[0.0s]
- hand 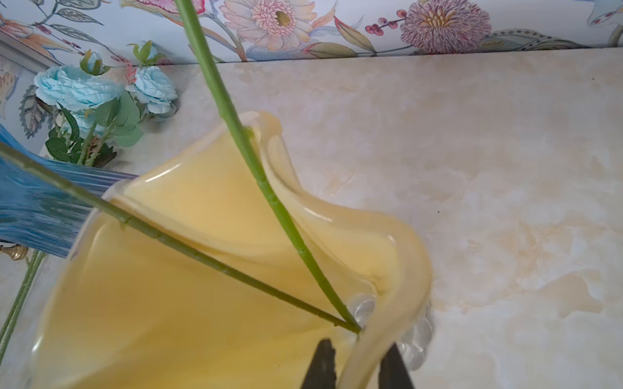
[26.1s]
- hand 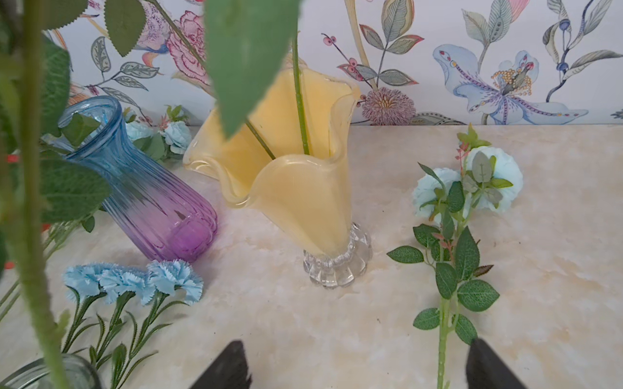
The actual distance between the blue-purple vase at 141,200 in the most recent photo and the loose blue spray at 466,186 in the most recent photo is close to 15.8 inches.
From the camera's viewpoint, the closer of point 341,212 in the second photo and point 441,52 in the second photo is point 341,212 in the second photo.
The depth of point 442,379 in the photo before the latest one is 10.2 inches.
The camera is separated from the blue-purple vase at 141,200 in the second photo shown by 17.1 inches.
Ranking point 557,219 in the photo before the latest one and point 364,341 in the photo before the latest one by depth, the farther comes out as point 557,219 in the photo before the latest one.
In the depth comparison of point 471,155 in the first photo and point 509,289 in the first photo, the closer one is point 509,289 in the first photo.
